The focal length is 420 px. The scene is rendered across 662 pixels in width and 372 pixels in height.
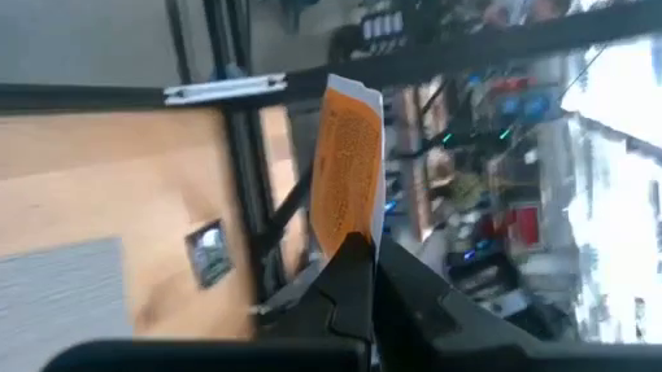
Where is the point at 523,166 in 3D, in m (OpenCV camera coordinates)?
(1.829, -0.186, 4.000)

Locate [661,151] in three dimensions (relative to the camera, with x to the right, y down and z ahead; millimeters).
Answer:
(2957, -314, 3778)

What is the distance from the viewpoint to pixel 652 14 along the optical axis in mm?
429

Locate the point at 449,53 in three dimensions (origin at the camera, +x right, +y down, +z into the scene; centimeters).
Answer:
(14.1, -15.7, 49.7)

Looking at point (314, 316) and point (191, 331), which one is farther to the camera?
point (191, 331)

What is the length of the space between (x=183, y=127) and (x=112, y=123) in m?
0.106

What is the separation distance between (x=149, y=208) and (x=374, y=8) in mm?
2475

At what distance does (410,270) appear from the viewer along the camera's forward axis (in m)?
0.080

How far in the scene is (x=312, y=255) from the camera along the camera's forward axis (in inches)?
32.06

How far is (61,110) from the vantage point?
37.5cm

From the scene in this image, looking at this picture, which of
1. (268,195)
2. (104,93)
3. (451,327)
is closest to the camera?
(451,327)

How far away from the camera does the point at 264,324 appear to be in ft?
2.115

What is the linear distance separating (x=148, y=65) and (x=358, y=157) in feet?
1.459

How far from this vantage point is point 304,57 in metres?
2.640

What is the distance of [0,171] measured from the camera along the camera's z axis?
324mm

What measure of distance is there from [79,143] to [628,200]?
465.3 centimetres

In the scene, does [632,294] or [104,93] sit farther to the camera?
[632,294]

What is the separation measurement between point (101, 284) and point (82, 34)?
0.248 meters

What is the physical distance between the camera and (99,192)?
40.5 centimetres

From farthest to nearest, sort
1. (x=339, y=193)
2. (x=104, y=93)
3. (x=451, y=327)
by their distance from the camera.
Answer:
(x=104, y=93), (x=339, y=193), (x=451, y=327)

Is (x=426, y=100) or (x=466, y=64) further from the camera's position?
(x=426, y=100)

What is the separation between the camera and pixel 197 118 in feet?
1.806

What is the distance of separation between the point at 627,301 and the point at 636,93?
1.928 m
